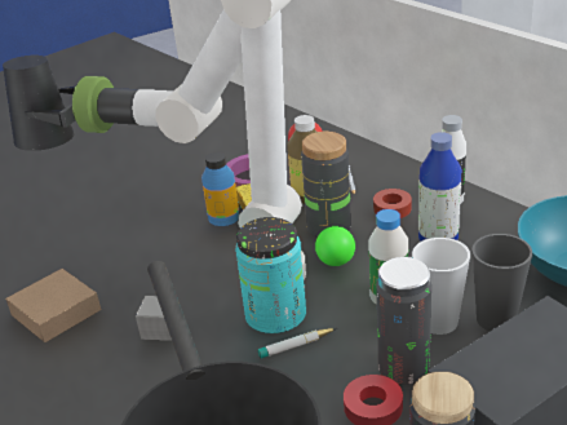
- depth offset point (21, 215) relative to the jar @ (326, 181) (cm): 18.9
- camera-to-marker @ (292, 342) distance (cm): 107.2
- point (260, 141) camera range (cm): 105.9
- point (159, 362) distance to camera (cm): 107.9
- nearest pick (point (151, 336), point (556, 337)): point (556, 337)
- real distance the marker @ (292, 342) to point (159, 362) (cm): 17.0
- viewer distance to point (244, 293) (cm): 108.7
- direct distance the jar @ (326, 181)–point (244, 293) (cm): 22.4
